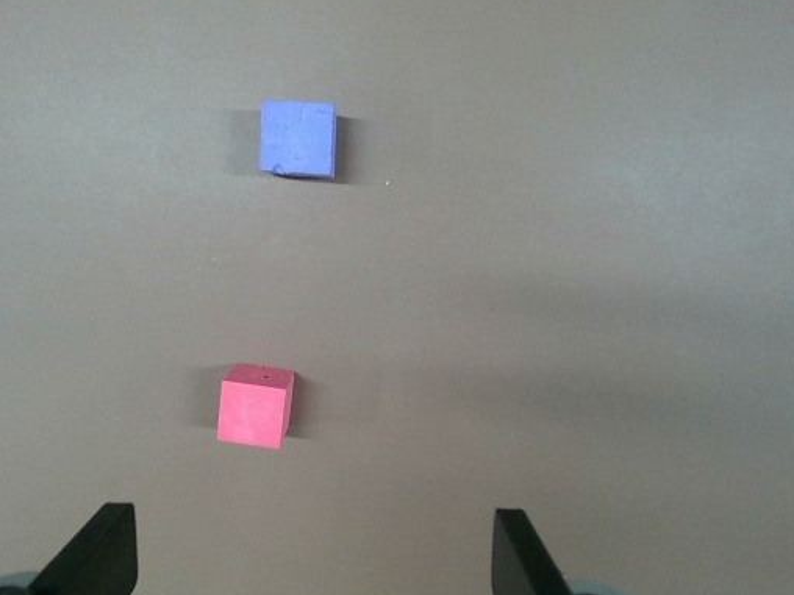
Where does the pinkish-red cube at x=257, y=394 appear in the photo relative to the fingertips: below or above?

In the photo, the pinkish-red cube at x=257, y=394 is above the fingertips.

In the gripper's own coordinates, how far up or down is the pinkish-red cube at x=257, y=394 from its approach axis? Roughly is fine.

Move 4 centimeters down.

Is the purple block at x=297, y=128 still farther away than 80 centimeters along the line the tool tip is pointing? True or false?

false

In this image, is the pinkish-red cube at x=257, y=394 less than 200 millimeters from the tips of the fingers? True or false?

false

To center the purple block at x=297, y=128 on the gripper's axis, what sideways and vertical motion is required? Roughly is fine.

Go 4 centimeters left and 19 centimeters up.

